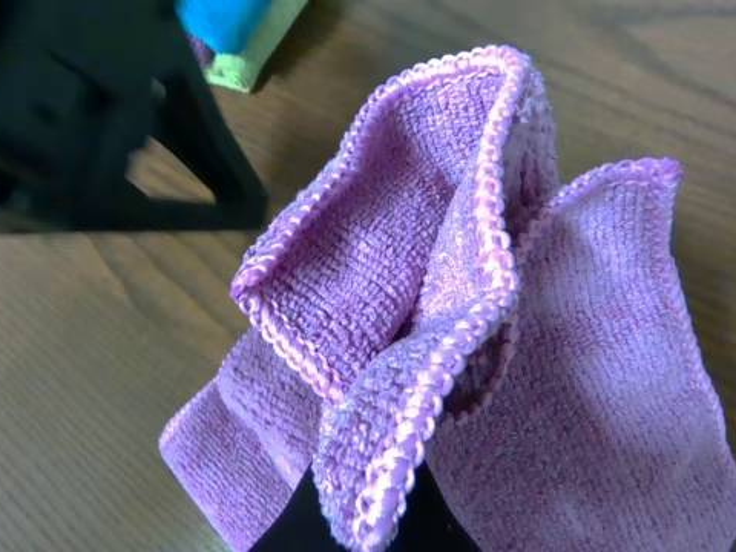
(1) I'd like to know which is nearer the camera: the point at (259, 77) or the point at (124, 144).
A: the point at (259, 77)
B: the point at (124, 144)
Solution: B: the point at (124, 144)
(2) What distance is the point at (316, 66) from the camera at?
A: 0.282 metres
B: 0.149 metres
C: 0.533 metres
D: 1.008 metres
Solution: A: 0.282 metres
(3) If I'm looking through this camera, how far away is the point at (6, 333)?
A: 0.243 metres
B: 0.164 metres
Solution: A: 0.243 metres
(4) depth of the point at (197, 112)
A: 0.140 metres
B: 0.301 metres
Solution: A: 0.140 metres
